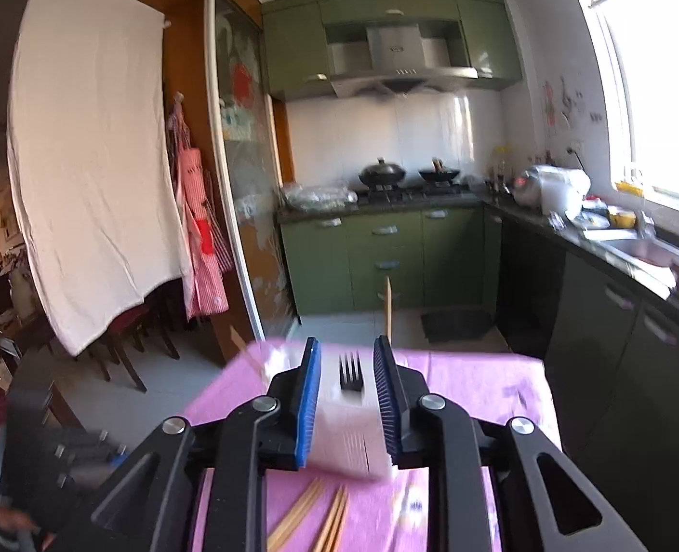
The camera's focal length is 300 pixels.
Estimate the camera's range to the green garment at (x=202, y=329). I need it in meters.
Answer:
Can't see any green garment
Point to a red apron, then give the depth in meters.
Answer:
(x=202, y=247), 1.24 meters
What's the depth of the fork in this frame in meters?
Answer:
0.30
At what distance from the camera does the spot at pixel (x=332, y=105) appear in meters?
Answer:
2.01
